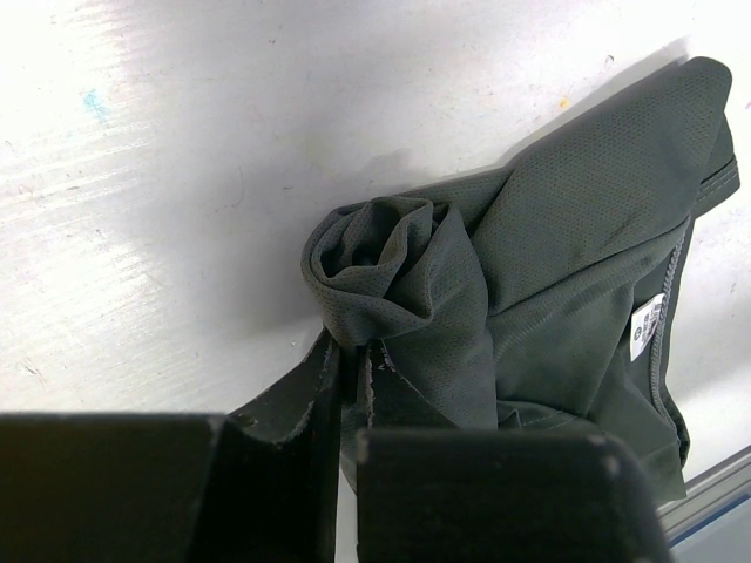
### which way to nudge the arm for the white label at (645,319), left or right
Right

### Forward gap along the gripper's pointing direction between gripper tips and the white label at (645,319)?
About 0.050 m

